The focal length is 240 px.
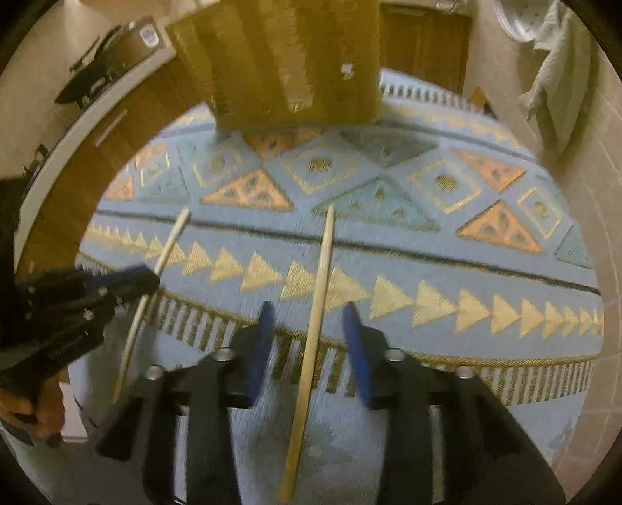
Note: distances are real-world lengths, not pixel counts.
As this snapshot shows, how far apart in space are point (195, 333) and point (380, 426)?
5.13 inches

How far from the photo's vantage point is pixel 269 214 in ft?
0.561

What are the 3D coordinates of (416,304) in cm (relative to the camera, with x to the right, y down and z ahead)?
(6.2, 3.0, 12.9)

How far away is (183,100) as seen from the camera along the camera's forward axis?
25.35 inches

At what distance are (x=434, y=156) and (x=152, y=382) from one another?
232mm

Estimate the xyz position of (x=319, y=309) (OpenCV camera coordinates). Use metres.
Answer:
(0.005, 0.032, 0.137)

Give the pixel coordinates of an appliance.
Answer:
(113, 54)

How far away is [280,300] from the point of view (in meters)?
0.144

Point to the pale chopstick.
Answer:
(170,242)

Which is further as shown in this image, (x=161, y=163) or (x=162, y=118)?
(x=162, y=118)

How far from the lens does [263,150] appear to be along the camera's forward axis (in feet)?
0.666

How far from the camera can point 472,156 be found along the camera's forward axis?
0.544 ft

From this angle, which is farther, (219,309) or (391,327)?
(219,309)

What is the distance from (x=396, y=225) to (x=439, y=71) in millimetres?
1071

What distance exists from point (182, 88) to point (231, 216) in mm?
821

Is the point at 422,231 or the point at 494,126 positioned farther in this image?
the point at 494,126

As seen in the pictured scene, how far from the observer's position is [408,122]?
19.2 centimetres

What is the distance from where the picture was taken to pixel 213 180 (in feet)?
0.650

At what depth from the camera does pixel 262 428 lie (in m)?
0.112
